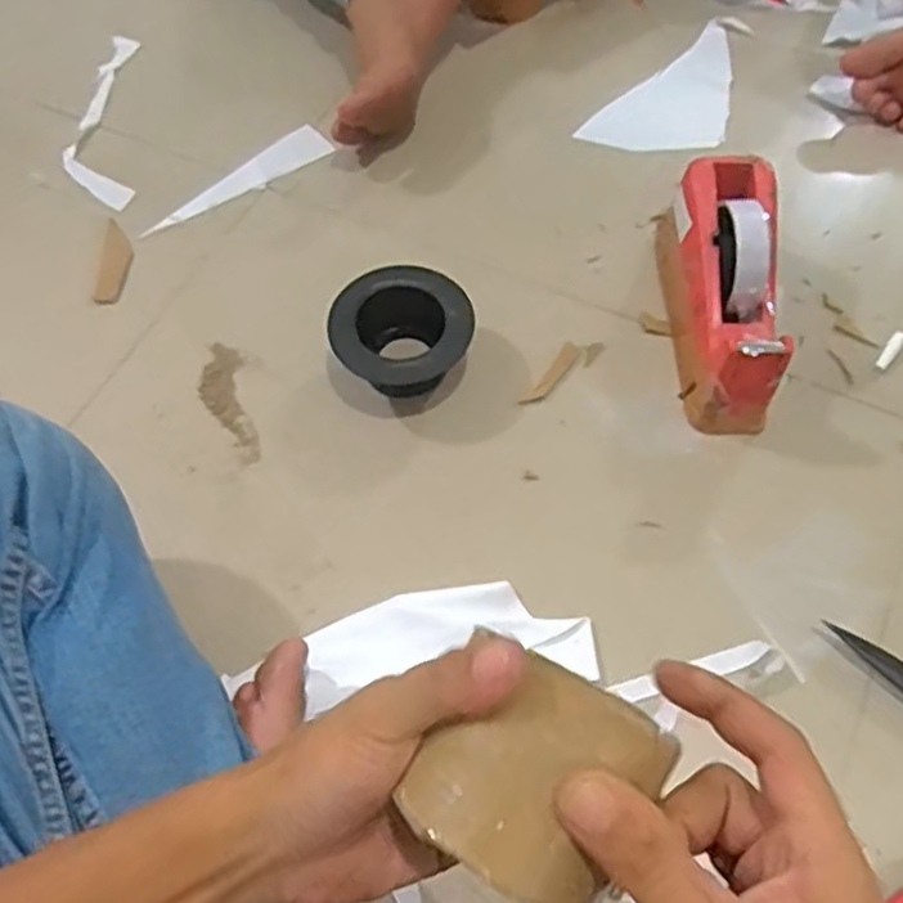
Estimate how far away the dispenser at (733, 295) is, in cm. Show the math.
Edges: (708, 157), (738, 434)
Physical size ≈ 21.3 cm
Size in the image = √((738 - 708)² + (434 - 157)²) = 279 px
Focal length ≈ 860 px
Depth = focal length × physical size / size in the image = 860 × 21.3 / 279 = 65.7 cm
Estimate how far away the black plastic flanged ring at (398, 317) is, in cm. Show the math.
Edges: (326, 331), (474, 331)
Physical size ≈ 11.4 cm
Size in the image = 474 - 326 = 148 px
Depth = focal length × physical size / size in the image = 860 × 11.4 / 148 = 66.2 cm
